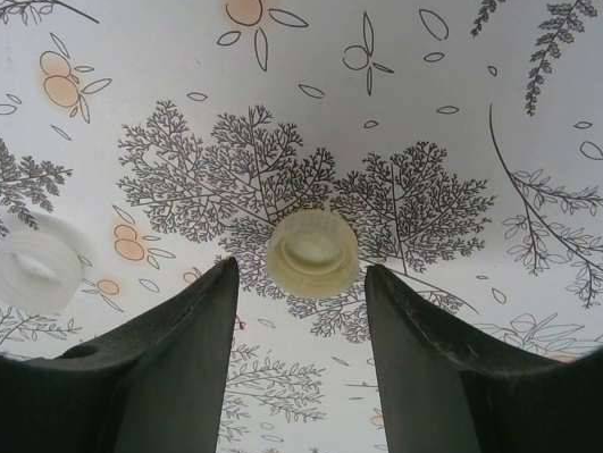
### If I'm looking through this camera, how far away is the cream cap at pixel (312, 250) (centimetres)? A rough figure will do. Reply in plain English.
I'd say 14 centimetres.

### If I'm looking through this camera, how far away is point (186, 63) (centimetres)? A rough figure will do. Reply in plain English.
I'd say 12 centimetres.

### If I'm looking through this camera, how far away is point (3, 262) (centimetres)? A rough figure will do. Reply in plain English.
I'd say 16 centimetres.

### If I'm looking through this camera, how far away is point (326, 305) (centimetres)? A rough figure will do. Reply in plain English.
I'd say 17 centimetres.

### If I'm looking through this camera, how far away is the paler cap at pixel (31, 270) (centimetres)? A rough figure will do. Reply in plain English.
I'd say 17 centimetres.

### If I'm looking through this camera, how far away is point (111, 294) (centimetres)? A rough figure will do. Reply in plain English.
I'd say 18 centimetres.

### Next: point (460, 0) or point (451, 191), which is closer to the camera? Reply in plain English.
Closer: point (460, 0)

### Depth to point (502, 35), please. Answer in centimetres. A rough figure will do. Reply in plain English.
Close to 11 centimetres.

